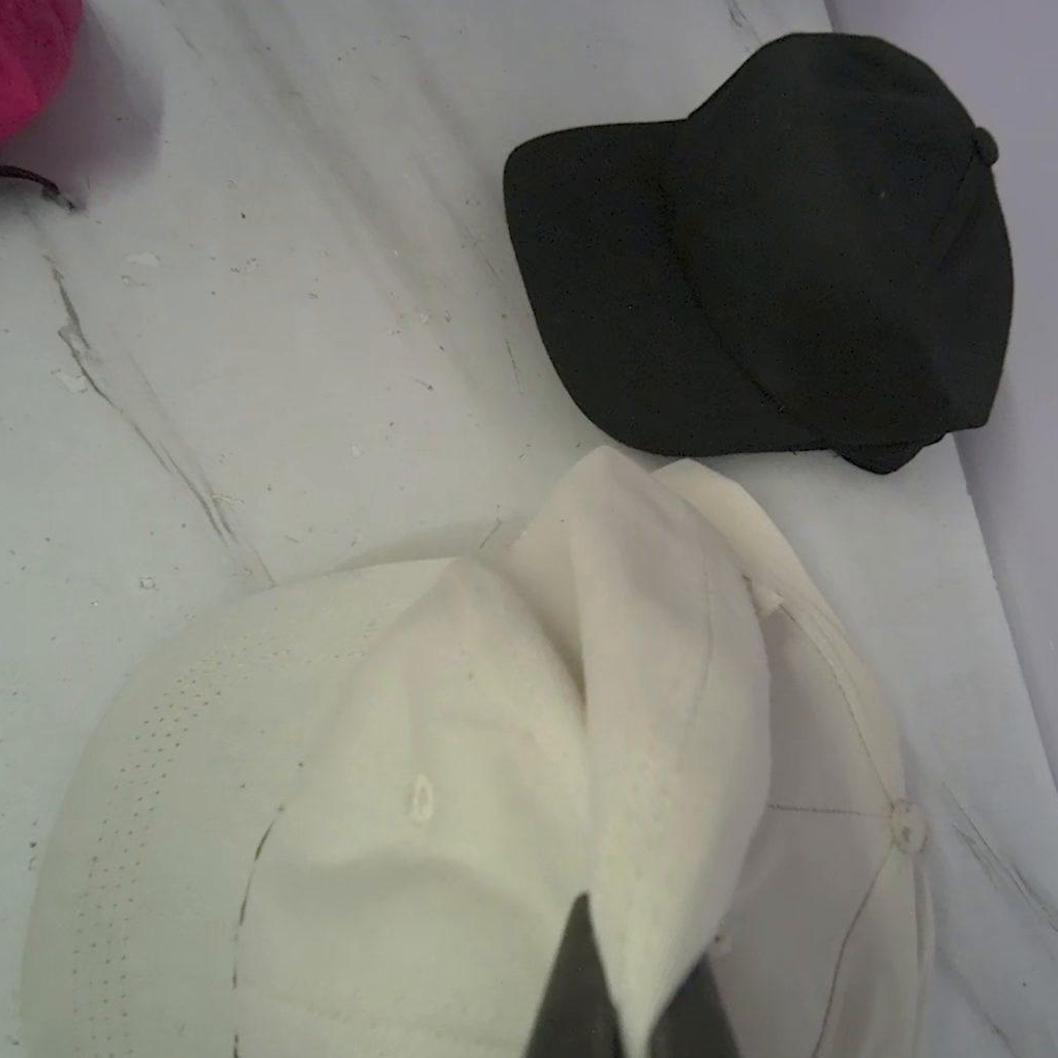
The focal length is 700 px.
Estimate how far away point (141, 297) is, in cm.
27.1
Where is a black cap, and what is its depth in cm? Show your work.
Position in the image: (782, 250)
Opposite edges: (554, 369), (996, 189)
Apparent size = √((996 − 554)² + (369 − 189)²) = 477 px
Real size ≈ 20.7 cm
Depth = focal length × real size ÷ apparent size = 700 × 20.7 ÷ 477 = 30.4 cm
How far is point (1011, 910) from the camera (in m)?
0.335
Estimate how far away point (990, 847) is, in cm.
34.0
